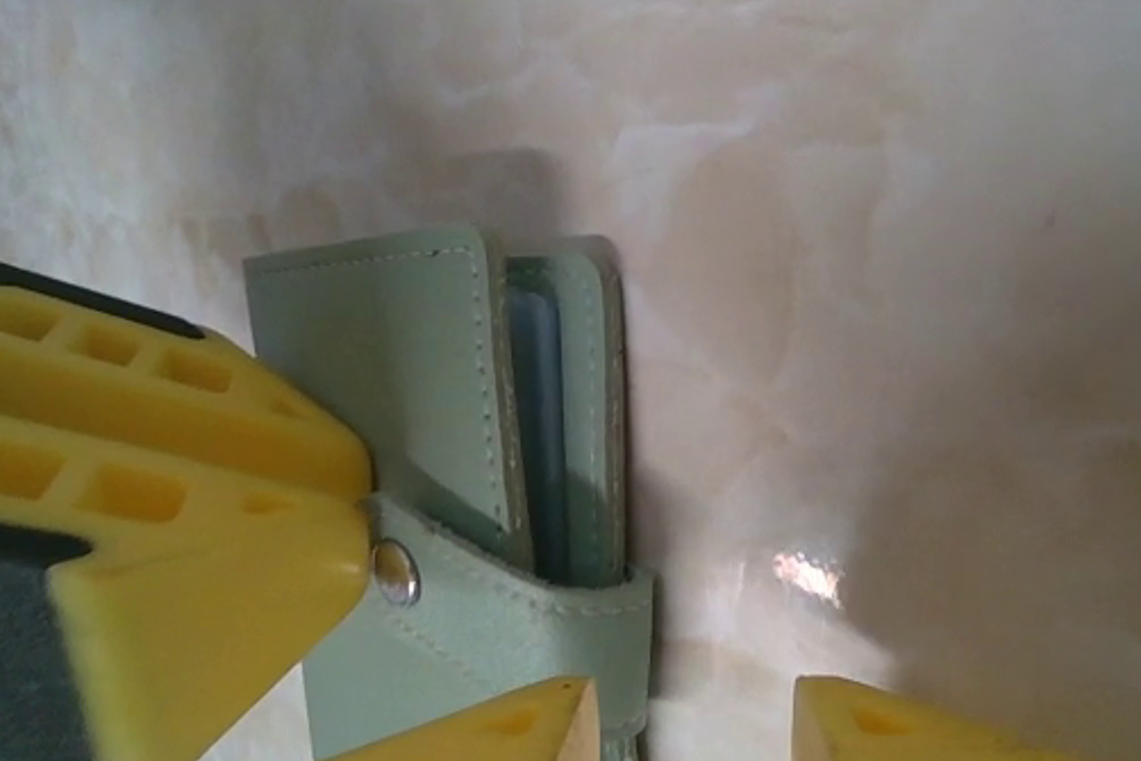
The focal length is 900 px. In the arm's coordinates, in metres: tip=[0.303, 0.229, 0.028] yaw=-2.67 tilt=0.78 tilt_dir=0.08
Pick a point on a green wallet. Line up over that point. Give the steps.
Green wallet: pixel (471, 360)
Where the gripper would land: (795, 660)
Error right in the image ≈ -0.039 m
Error up in the image ≈ 0.033 m
Image right, in the arm's axes = (cos(yaw), sin(yaw)) = (cos(-2.67), sin(-2.67)) = (-0.891, -0.454)
Image up, in the arm's axes = (-sin(yaw), cos(yaw)) = (0.454, -0.891)
Move = error right * image right + error up * image up = -0.039 * (-0.891, -0.454) + 0.033 * (0.454, -0.891) = (0.050, -0.012) m
Goal = tip + move = (0.303, 0.229) + (0.050, -0.012) = (0.353, 0.217) m
Length of the move = sqrt(0.050^2 + (-0.012)^2) = 0.051 m
Lined up already (within 0.02 m)? 0.051 >= 0.02, so no
